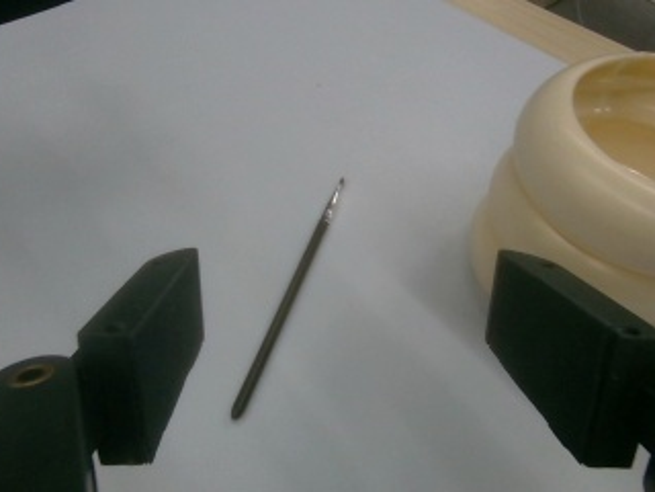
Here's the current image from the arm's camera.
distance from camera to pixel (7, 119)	304 millimetres.
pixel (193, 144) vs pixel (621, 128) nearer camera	Pixel (621, 128).
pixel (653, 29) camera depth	1647 millimetres.
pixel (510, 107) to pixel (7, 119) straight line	359 millimetres.
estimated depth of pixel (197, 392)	204 millimetres.
